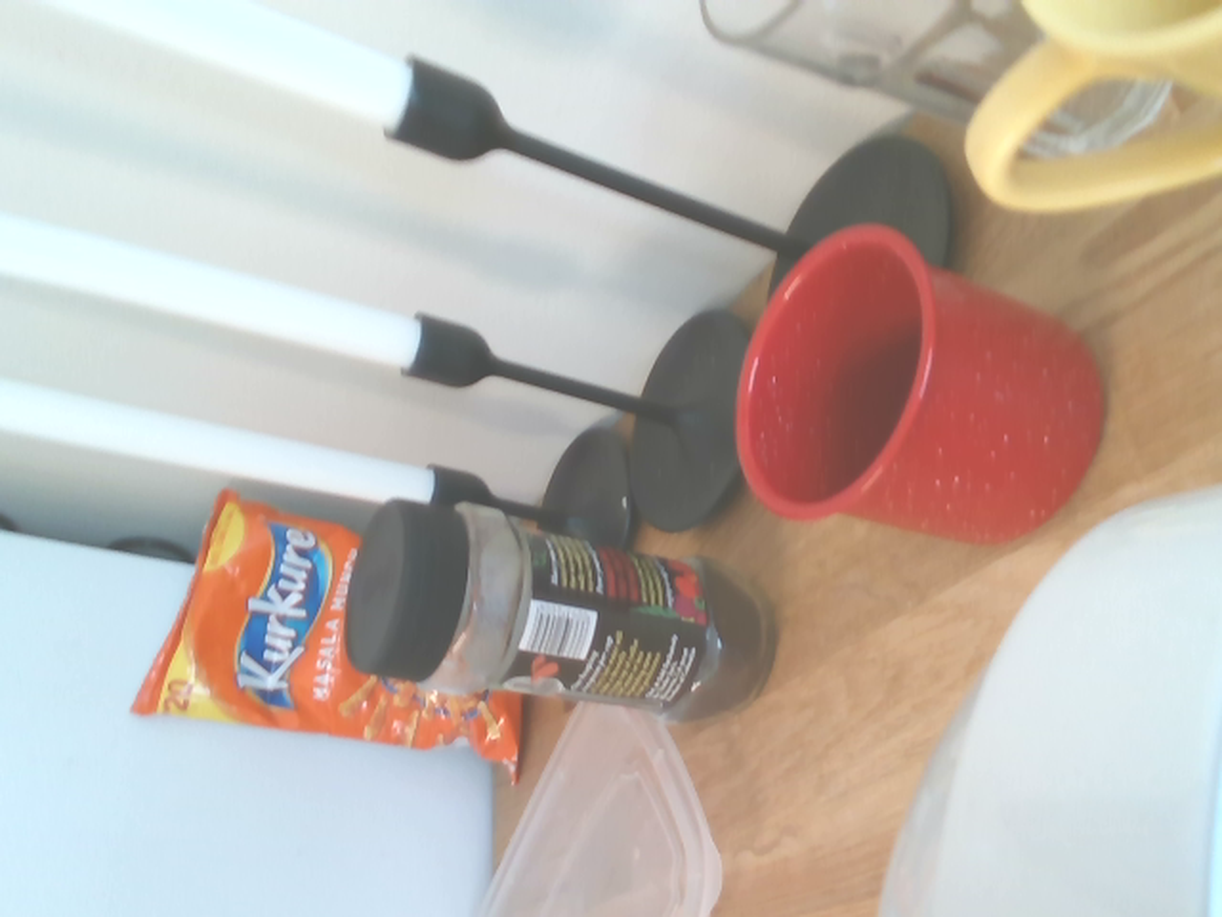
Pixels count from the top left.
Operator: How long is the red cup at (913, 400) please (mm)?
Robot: 104
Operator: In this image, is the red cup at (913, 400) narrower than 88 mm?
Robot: yes
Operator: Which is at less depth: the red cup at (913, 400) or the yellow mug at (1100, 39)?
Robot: yellow mug
